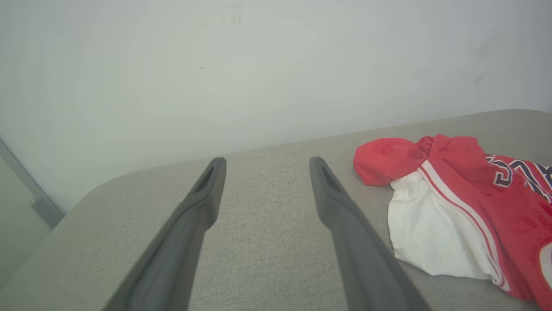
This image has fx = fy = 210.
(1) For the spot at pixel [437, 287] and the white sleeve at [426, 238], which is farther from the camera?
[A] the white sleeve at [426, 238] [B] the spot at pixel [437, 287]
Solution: [A] the white sleeve at [426, 238]
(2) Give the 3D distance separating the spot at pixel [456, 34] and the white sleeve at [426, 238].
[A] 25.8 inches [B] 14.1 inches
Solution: [A] 25.8 inches
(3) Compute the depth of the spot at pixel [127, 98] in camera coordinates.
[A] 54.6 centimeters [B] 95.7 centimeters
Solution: [A] 54.6 centimeters
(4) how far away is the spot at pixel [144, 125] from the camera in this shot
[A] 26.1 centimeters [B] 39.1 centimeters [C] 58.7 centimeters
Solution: [C] 58.7 centimeters
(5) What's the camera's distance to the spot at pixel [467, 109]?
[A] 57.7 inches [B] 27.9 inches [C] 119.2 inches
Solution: [B] 27.9 inches
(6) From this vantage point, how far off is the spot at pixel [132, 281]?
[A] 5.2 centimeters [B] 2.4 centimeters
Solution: [A] 5.2 centimeters
